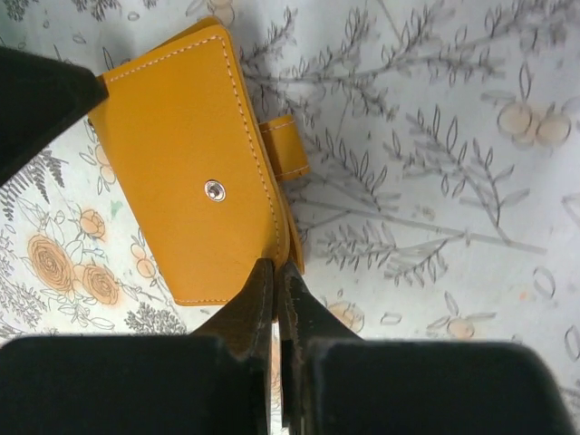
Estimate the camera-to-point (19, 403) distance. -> 0.030 metres or so.
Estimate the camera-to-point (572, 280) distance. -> 0.126 metres or so.
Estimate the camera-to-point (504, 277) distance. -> 0.134 metres or so.
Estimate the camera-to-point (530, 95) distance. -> 0.113 metres or so.
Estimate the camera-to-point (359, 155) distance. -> 0.138 metres or so.
